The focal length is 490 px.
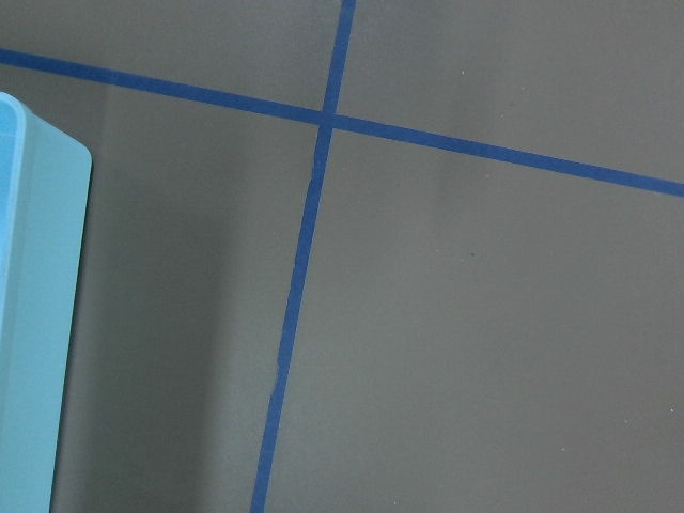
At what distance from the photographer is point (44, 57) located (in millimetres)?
345

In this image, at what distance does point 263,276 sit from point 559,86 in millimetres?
270

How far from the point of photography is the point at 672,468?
40.7 cm

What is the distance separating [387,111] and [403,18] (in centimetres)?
7.0

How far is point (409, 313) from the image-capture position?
379mm

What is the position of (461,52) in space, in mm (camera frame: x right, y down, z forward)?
(90, -152, 372)

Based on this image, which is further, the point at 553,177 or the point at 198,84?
the point at 553,177

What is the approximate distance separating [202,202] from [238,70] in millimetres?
100

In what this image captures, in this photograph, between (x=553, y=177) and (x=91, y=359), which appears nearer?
(x=91, y=359)

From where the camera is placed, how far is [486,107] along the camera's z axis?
1.232 feet

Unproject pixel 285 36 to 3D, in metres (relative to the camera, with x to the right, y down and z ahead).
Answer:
(-0.041, -0.159, 0.359)

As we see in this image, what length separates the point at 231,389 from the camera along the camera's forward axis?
14.56 inches

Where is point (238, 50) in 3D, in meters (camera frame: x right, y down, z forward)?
(-0.075, -0.148, 0.357)

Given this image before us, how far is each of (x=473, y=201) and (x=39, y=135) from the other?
0.949ft

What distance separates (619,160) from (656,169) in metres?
0.03

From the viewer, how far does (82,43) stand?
34.7 cm

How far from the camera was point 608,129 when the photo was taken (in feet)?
1.26

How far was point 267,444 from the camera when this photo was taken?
37.4 centimetres

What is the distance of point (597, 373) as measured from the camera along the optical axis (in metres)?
0.40

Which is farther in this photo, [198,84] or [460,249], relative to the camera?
[460,249]

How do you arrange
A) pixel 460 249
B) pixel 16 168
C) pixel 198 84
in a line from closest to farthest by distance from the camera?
pixel 16 168 → pixel 198 84 → pixel 460 249

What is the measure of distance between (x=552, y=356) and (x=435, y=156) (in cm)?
18.3

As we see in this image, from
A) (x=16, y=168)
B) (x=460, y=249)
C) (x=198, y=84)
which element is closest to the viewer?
(x=16, y=168)
